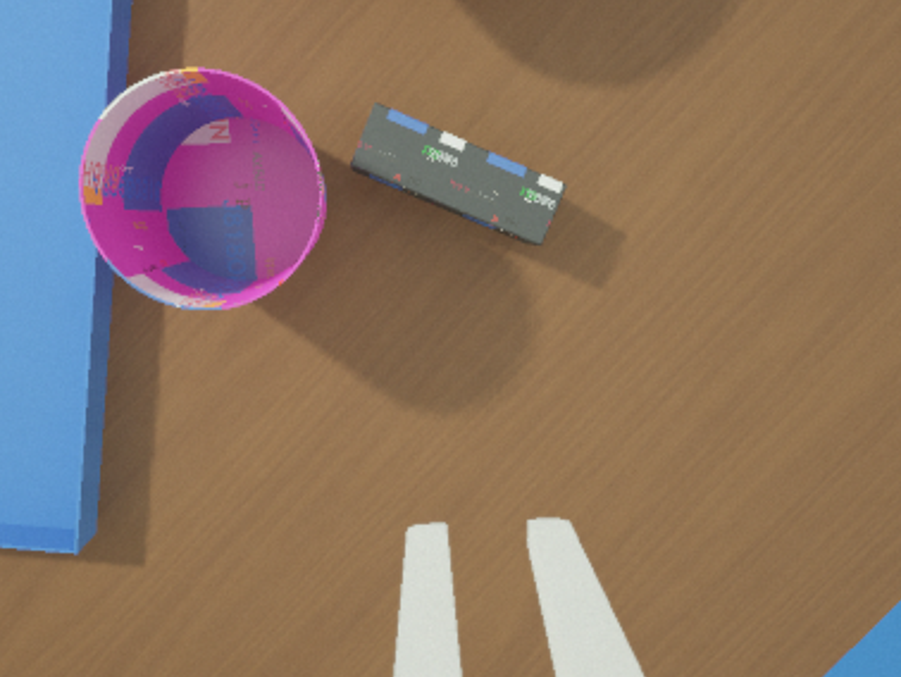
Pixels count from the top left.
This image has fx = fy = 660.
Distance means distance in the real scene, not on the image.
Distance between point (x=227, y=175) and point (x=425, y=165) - 4 inches
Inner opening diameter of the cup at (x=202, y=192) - 4 inches
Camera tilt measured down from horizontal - 78°
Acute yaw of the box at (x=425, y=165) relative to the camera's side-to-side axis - 23°
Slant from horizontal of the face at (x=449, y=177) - 0°
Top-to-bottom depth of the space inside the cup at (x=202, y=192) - 3 inches
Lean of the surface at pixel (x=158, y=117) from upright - 3°
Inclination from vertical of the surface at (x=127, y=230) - 3°
